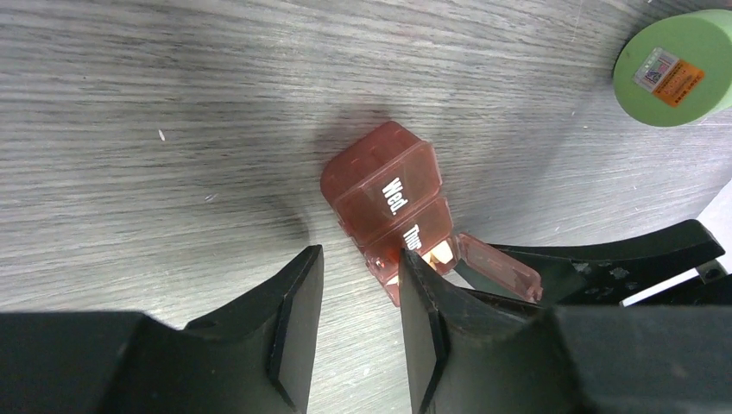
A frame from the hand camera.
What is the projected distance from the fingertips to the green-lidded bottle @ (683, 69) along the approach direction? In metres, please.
around 0.07 metres

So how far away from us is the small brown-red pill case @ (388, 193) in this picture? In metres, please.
around 0.13 metres

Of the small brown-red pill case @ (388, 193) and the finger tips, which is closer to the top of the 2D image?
the small brown-red pill case @ (388, 193)

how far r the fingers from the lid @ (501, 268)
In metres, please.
around 0.07 metres

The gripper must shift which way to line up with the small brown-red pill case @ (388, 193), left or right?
right

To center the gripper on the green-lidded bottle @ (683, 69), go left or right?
right

